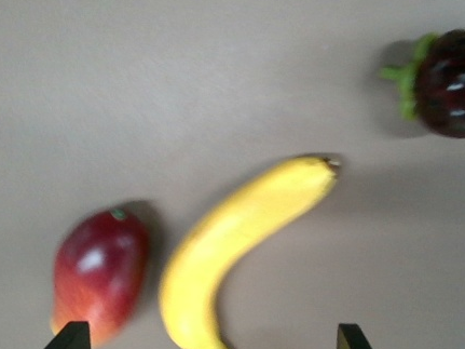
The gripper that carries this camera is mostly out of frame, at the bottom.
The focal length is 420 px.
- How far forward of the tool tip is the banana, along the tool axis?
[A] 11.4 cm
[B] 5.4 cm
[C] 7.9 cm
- [A]
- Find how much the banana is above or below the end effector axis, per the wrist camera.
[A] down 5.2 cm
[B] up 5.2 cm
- [B]
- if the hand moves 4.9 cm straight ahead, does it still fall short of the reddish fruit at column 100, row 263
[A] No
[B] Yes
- [B]
